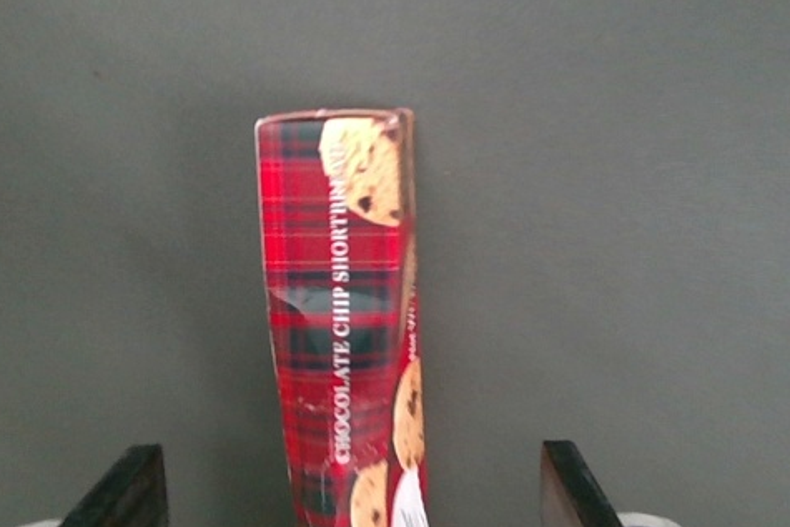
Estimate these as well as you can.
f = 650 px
Work out how much the end effector should move sideways and vertically to point at the box at pixel (341, 329). A rough figure will do. Answer in a sentence.

It needs 0 cm left and 2 cm up.

How far forward must the end effector still travel before its fingertips come level with the box at pixel (341, 329)? A rough figure will do. Tell me briefly.

Around 3 cm forward.

